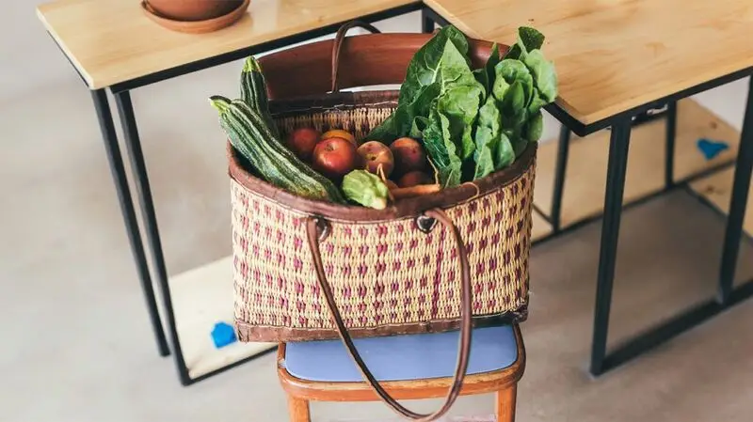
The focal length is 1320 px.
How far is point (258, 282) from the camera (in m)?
1.933
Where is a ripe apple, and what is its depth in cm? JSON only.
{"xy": [335, 157], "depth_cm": 193.2}
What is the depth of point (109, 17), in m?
2.224
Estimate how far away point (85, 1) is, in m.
2.279
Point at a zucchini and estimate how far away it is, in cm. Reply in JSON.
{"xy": [270, 152], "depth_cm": 186.5}
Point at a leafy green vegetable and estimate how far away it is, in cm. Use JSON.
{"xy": [472, 104], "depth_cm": 190.2}
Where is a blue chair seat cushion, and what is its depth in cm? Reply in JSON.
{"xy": [403, 355], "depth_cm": 198.2}
